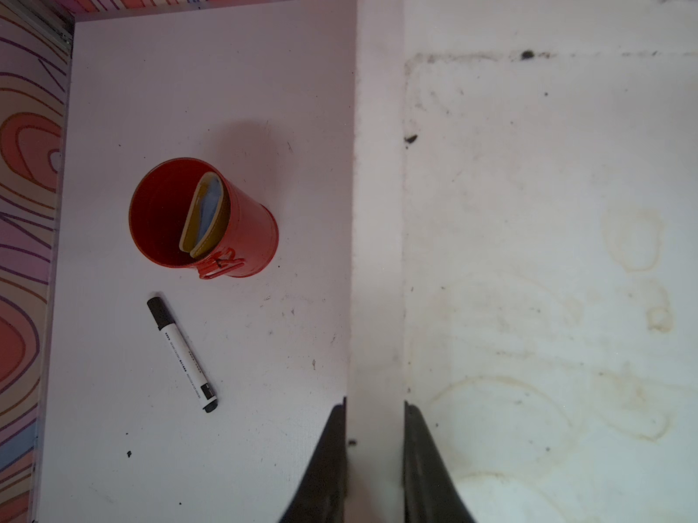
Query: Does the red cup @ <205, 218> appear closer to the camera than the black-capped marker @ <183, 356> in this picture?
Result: Yes.
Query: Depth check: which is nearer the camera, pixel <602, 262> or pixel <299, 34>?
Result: pixel <602, 262>
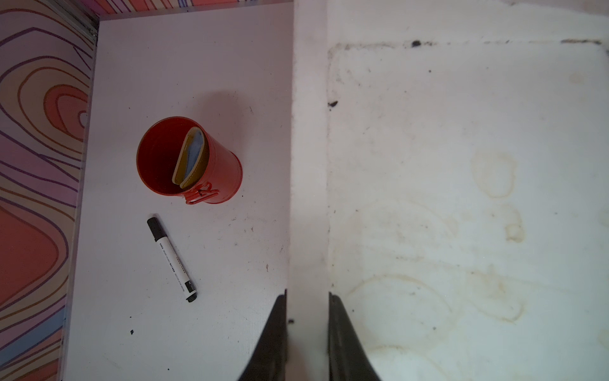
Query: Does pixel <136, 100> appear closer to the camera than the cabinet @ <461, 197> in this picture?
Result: No.
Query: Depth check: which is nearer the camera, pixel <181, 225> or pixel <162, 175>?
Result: pixel <162, 175>
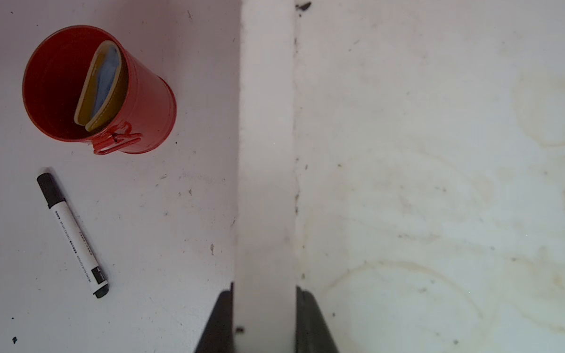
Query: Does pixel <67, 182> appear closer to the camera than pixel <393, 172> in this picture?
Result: No.
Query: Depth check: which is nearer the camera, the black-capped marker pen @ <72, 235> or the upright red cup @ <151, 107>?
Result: upright red cup
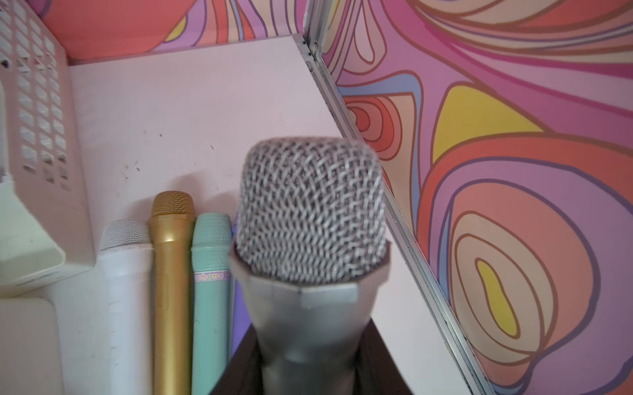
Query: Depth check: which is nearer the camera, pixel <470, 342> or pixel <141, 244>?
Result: pixel <141, 244>
